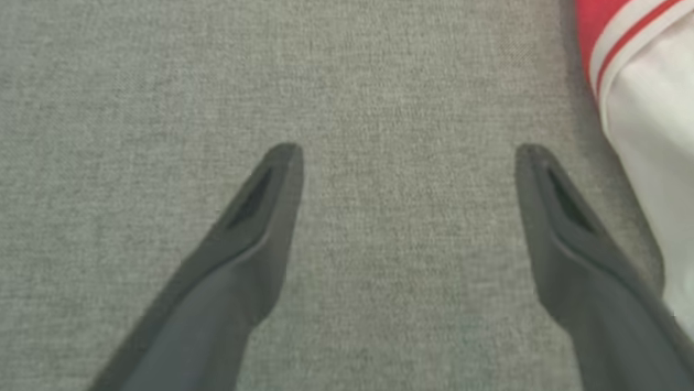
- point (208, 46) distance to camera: 16.9 cm.
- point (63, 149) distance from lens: 15.4 cm.
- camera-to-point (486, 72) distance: 16.7 cm.
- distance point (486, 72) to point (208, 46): 8.8 cm.
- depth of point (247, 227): 8.8 cm.
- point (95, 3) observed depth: 17.6 cm.
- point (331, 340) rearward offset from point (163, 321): 6.3 cm.
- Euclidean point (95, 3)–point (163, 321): 14.1 cm.
